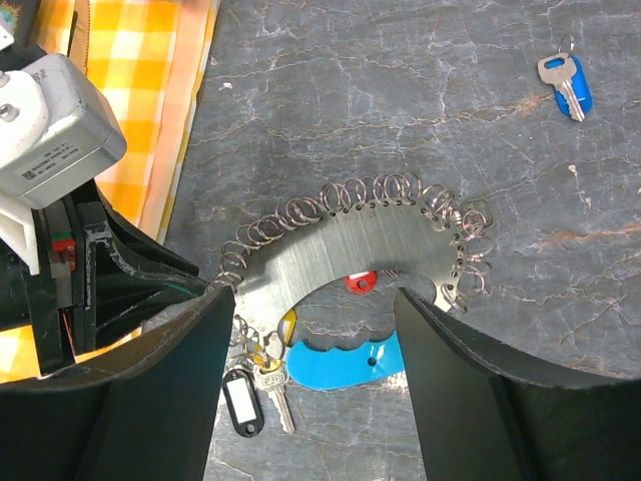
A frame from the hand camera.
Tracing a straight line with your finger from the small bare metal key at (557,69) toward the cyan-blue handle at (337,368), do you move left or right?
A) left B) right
A
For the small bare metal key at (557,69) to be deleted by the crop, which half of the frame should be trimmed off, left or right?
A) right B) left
A
